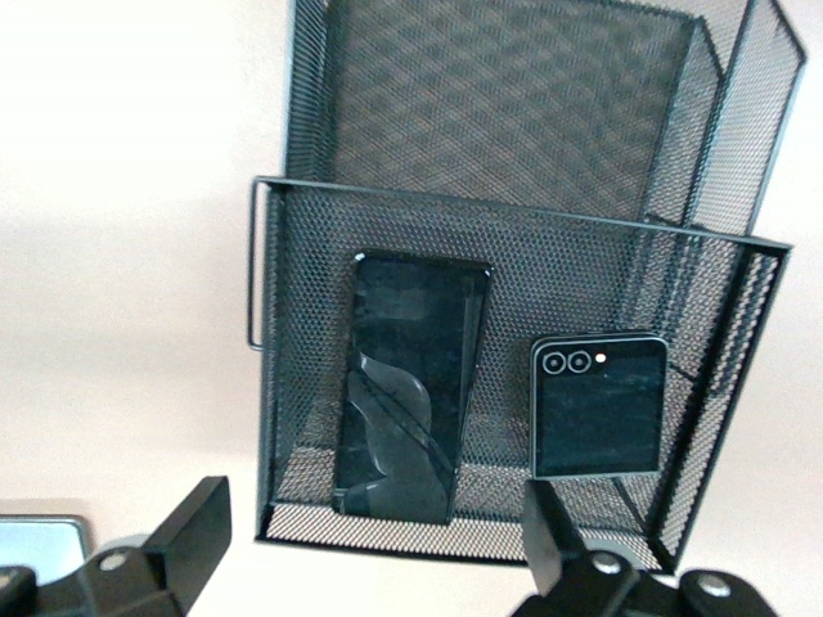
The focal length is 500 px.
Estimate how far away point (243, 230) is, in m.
0.375
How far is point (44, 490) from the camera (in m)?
0.437
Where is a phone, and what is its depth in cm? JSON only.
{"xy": [598, 384], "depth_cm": 27.0}
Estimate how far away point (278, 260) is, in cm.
25.1
